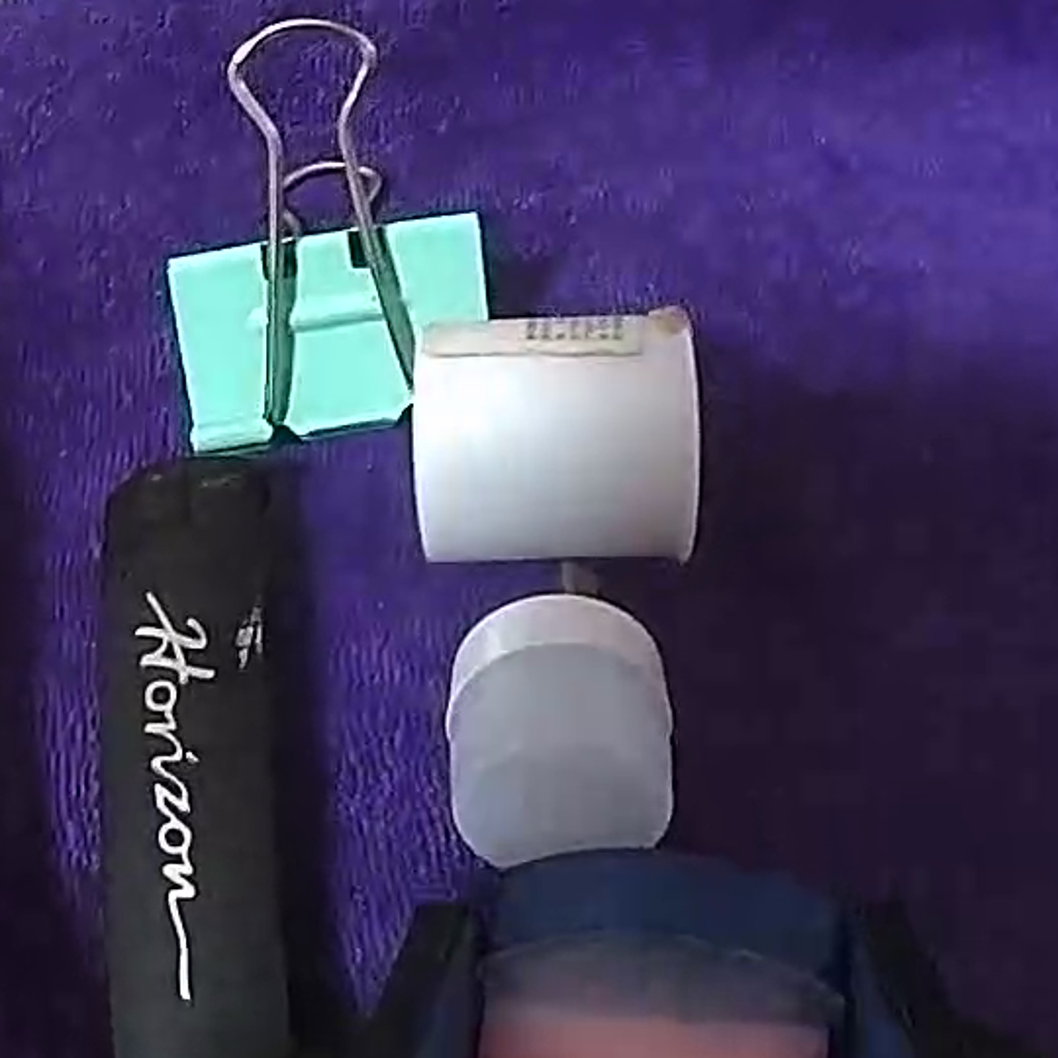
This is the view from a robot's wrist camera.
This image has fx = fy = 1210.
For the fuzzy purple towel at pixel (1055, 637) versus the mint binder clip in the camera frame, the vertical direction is down.
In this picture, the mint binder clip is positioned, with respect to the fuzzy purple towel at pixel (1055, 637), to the left.
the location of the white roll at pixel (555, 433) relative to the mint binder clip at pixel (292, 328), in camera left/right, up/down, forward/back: 4 cm to the right, 2 cm down and 2 cm back
